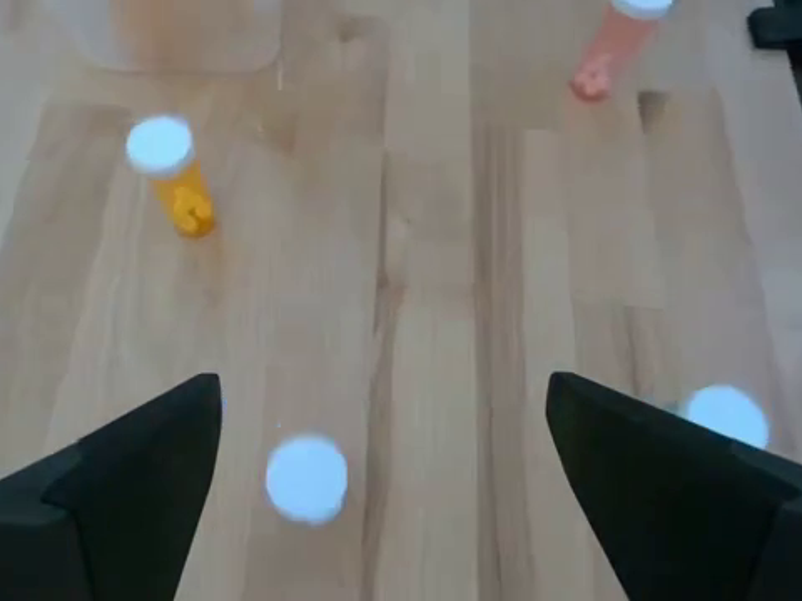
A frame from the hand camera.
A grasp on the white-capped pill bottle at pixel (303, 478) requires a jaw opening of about 1.0 in.
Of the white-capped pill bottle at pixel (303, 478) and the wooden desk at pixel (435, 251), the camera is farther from the wooden desk.
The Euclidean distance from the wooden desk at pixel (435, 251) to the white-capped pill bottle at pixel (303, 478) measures 5.4 in.
